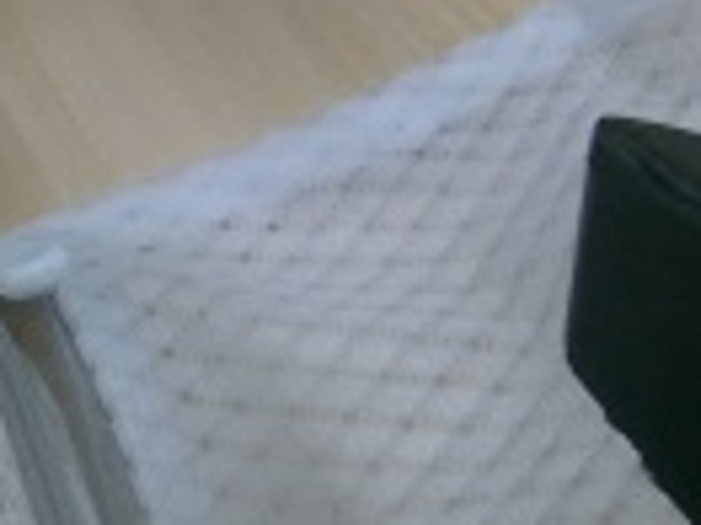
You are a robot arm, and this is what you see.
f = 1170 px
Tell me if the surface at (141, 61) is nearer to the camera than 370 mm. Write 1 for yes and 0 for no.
1
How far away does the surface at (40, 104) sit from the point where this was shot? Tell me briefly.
Depth: 198 mm.
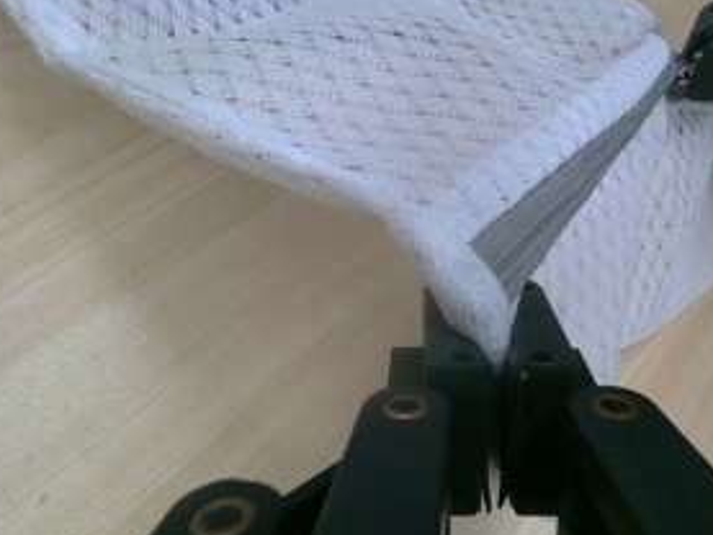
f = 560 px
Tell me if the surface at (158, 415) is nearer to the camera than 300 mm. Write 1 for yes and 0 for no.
1
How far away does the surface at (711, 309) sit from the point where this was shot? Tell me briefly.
Depth: 239 mm.
